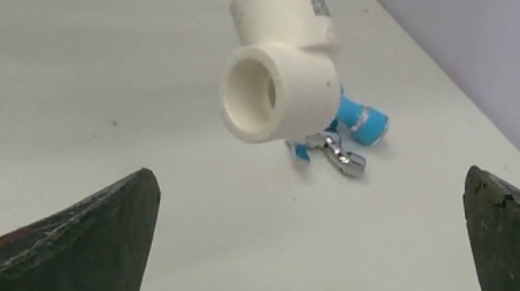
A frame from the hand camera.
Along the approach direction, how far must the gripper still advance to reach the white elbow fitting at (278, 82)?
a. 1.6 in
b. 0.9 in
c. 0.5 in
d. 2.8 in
a
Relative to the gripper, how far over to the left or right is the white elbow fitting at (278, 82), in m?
left: 0.011 m
